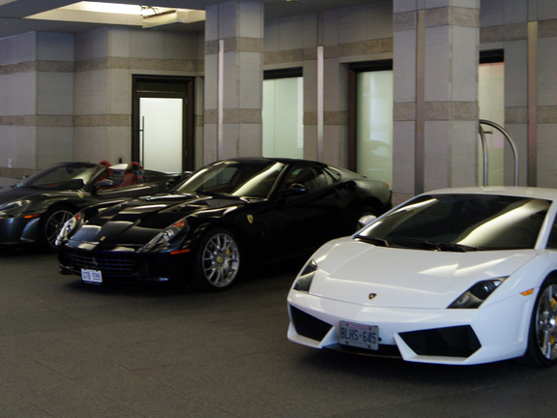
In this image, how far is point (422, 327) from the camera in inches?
189

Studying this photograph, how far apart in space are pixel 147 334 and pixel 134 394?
156 cm

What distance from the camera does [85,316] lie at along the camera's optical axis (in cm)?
696

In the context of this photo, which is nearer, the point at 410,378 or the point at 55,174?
the point at 410,378

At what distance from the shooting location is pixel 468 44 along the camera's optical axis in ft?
35.2

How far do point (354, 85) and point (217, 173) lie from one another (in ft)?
27.6

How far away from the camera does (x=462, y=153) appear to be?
1080cm

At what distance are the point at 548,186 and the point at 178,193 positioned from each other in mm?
7862

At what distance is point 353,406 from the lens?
4.54 meters

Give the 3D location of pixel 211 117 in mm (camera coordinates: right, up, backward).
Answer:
(-1288, 1751, -14596)

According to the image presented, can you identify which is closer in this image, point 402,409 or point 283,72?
point 402,409

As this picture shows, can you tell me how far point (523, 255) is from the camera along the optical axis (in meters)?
5.29

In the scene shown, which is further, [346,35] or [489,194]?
[346,35]

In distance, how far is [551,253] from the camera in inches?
214

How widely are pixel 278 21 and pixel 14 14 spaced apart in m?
6.03

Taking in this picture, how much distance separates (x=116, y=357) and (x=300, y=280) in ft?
4.82

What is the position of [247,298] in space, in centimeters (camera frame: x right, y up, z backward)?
(-32, -92, -783)

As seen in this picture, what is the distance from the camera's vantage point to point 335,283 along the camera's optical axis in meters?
5.33

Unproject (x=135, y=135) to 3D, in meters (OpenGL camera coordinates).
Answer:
(-3.80, 1.94, -20.30)

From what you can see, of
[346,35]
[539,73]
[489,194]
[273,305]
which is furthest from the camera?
[346,35]

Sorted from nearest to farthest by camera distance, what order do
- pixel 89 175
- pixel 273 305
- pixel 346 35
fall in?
pixel 273 305, pixel 89 175, pixel 346 35

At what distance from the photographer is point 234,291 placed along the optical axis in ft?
26.8

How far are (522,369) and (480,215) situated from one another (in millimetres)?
1314
